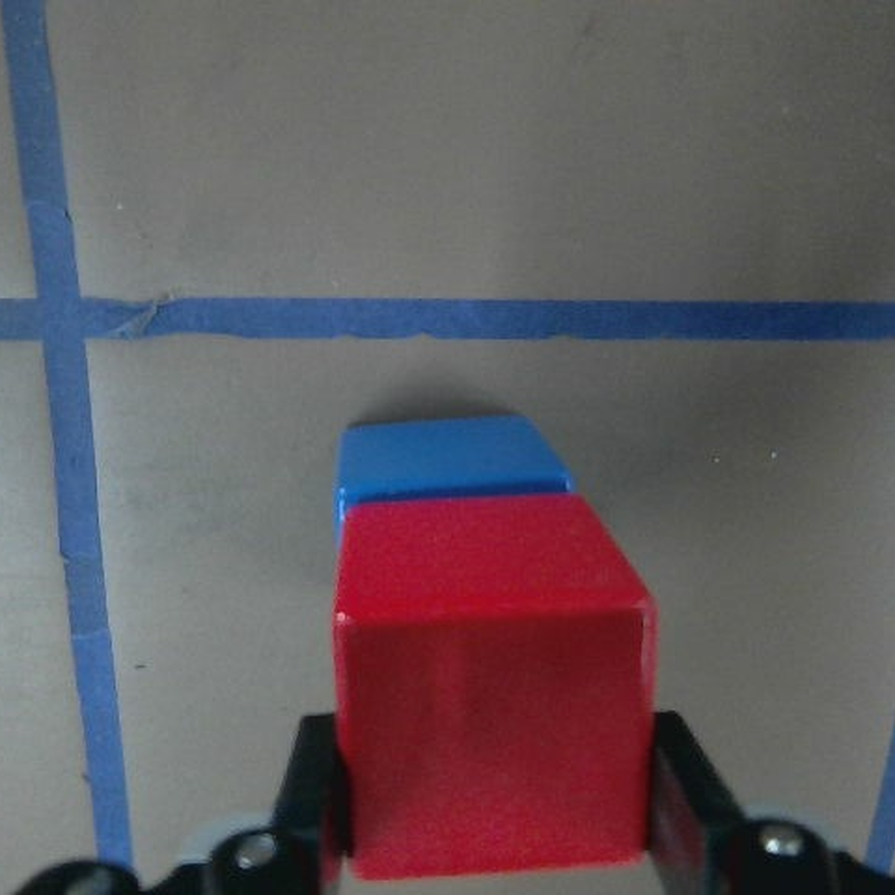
Query: In the end effector frame, what up/down move lines me up with the blue block at x=450, y=463? Give it in cm.
Result: Offset is 5.2 cm up.
Query: Work out how far the gripper fingertips are from the red block at x=487, y=709. Give it in cm.
Result: I'd put it at 3.4 cm.
Query: What lateral correction lines the TCP up with the blue block at x=450, y=463? Give it in cm.
Result: About 0.7 cm to the left.
